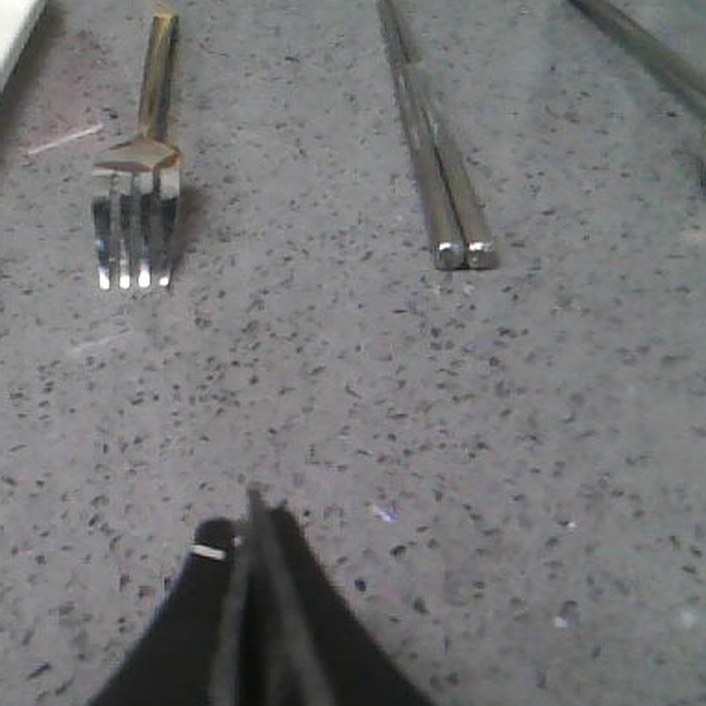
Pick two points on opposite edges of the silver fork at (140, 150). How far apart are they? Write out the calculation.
Real span ≈ 1.9 cm
Endpoints: (108, 150), (178, 150)
Apparent span = 178 − 108 = 70 px
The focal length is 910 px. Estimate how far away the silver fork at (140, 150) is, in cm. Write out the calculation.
Distance = focal length × real span ÷ apparent span = 910 × 1.9 ÷ 70 = 24.7 cm
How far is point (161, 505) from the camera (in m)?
0.168
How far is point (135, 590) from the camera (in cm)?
15.4
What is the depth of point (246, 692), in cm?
9.2
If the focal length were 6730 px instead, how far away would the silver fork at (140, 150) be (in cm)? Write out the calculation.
Distance = focal length × real span ÷ apparent span = 6730 × 1.9 ÷ 70 = 182.7 cm
